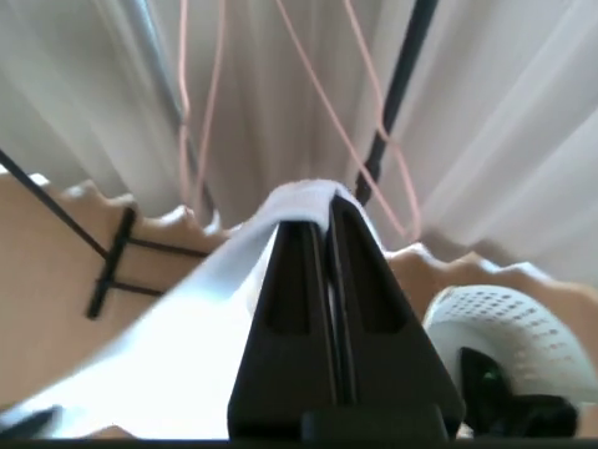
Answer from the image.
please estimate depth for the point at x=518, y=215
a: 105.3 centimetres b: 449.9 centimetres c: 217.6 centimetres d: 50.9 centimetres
a
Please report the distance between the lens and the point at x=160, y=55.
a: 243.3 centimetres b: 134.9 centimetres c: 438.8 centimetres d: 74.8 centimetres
d
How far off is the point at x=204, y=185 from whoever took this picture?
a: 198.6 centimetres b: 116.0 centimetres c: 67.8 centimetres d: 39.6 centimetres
b
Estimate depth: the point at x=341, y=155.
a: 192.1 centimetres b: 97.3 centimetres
b
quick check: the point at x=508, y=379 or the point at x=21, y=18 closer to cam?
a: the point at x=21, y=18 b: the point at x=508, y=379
a
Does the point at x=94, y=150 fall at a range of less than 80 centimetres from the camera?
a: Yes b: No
b
